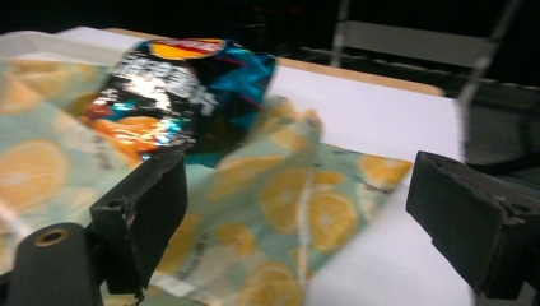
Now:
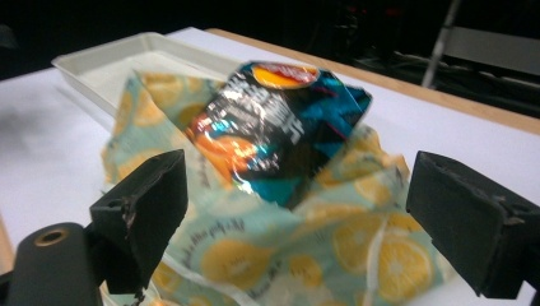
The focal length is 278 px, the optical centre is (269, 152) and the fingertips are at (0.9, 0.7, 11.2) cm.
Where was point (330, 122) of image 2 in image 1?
[242, 93]
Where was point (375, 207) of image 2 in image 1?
[292, 154]
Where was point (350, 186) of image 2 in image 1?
[266, 139]
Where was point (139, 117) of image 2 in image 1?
[6, 105]
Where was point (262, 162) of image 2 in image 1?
[175, 138]
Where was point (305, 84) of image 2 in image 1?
[209, 54]
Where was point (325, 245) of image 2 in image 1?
[252, 209]
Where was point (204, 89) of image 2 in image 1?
[98, 76]
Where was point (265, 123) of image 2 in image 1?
[171, 97]
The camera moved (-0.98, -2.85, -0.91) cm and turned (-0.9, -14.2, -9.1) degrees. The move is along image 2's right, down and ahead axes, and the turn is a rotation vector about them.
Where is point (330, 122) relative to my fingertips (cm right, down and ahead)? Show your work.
In image 1: (242, 93)
Lens distortion: small
Corrected for the turn = (242, 93) rotated by (0.9, 14.2, 9.1) degrees = (321, 90)
Disparity in y = 90 - 122 = -32 px
Pixels from centre = 90 - 152 = -62 px
Depth = (focal length · move down - pixels from centre · move ahead) / disparity = (278 · (-2.85) - (-62) · (-0.91)) / (-32) = (-792.3 - 56.42) / (-32) = -848.72 / (-32) = 26.5 cm
Right of the camera = (x - centre x) · depth / focal length = (330 - 269) · 26.5 / 278 = 5.8 cm
Down from the camera = (y - centre y) · depth / focal length = (122 - 152) · 26.5 / 278 = -2.9 cm
Offset = (right, down, depth) - fingertips = (5.8, -2.9, 26.5) - (0.9, 0.7, 11.2) = (4.9, -3.6, 15.3) cm
Between the fingers? no
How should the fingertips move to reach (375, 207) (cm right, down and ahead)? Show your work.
In image 1: (292, 154)
Lens distortion: small
Corrected for the turn = (292, 154) rotated by (0.9, 14.2, 9.1) degrees = (364, 159)
Disparity in y = 159 - 207 = -48 px
Pixels from centre = 159 - 152 = 7 px
Depth = (focal length · move down - pixels from centre · move ahead) / disparity = (278 · (-2.85) - 7 · (-0.91)) / (-48) = (-792.3 - (-6.37)) / (-48) = -785.93 / (-48) = 16.4 cm
Right of the camera = (x - centre x) · depth / focal length = (375 - 269) · 16.4 / 278 = 6.3 cm
Down from the camera = (y - centre y) · depth / focal length = (207 - 152) · 16.4 / 278 = 3.2 cm
Offset = (right, down, depth) - fingertips = (6.3, 3.2, 16.4) - (0.9, 0.7, 11.2) = (5.4, 2.5, 5.2) cm
Between the fingers? no
